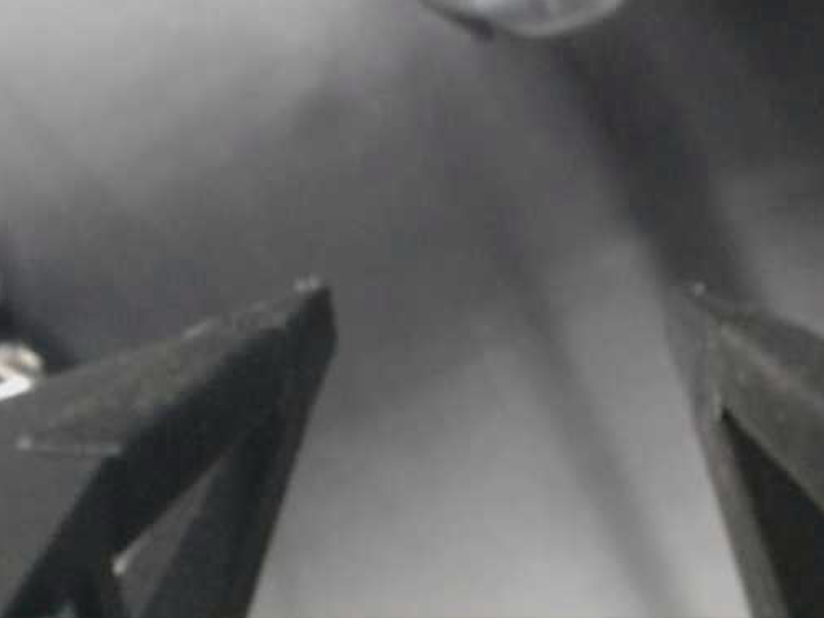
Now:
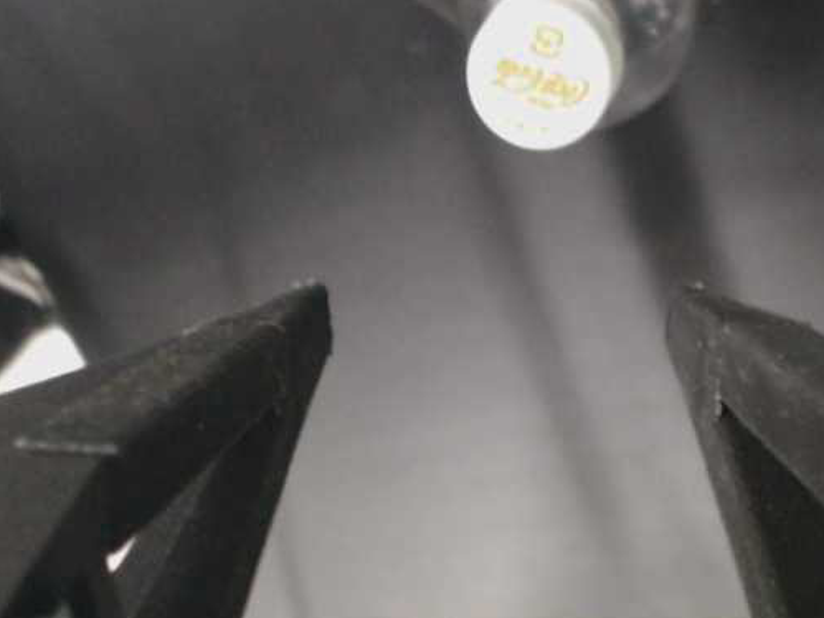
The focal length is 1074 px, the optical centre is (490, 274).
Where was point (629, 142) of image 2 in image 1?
[616, 116]
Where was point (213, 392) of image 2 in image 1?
on the gripper
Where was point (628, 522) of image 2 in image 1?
[686, 578]
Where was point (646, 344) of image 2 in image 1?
[670, 346]
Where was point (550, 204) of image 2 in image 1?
[544, 198]
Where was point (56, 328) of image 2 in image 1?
hidden
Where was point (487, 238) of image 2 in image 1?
[484, 249]
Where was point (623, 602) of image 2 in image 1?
out of view
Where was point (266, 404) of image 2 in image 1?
on the gripper
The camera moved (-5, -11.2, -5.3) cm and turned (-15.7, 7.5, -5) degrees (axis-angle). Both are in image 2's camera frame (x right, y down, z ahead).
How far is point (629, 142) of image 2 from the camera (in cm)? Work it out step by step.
In image 1: (616, 116)
Lens distortion: small
With the camera's turn undone = (616, 116) rotated by (15.7, -7.5, 5) degrees = (506, -196)
Shift in y = -196 - 142 = -338 px
Pixels from centre = -196 - 274 = -470 px
Depth = (focal length * move down - pixels from centre * move ahead) / shift = (1074 * (-11.2) - (-470) * (-5.3)) / (-338) = (-12028.8 - 2491) / (-338) = -14519.8 / (-338) = 43.0 cm
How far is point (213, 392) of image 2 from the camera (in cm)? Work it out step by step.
In image 1: it moves with the camera, so can't triangulate
Depth by eye ~ 11.1 cm
